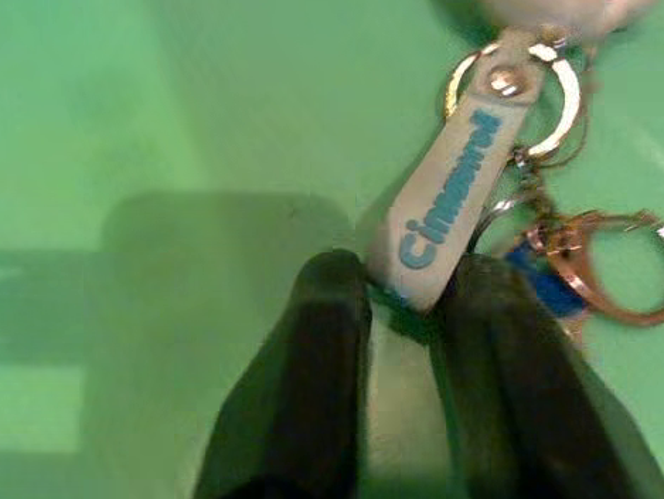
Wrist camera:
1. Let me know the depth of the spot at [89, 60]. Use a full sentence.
The distance from the camera to the spot at [89, 60] is 5.2 inches.
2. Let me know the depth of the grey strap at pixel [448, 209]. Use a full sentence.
The distance from the camera to the grey strap at pixel [448, 209] is 4.0 inches.
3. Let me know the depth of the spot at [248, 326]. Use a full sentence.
The distance from the camera to the spot at [248, 326] is 4.1 inches.
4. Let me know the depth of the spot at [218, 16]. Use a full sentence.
The distance from the camera to the spot at [218, 16] is 5.3 inches.
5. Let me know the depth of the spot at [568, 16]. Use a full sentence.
The distance from the camera to the spot at [568, 16] is 4.1 inches.
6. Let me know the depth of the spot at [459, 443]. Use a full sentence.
The distance from the camera to the spot at [459, 443] is 3.6 inches.
